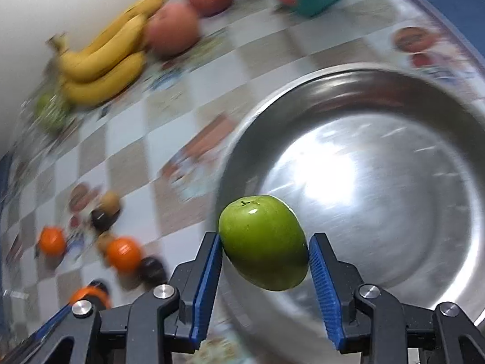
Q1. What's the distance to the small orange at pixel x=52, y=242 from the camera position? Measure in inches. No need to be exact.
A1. That's 10 in.

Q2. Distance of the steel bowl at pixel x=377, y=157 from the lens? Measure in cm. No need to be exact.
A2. About 21 cm.

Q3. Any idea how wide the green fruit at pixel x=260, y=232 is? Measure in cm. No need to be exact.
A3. I'd say 3 cm.

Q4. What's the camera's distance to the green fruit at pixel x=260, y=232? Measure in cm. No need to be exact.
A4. Maybe 11 cm.

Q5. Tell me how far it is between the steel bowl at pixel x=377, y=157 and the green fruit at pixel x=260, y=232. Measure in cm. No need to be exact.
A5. Straight line: 14 cm.

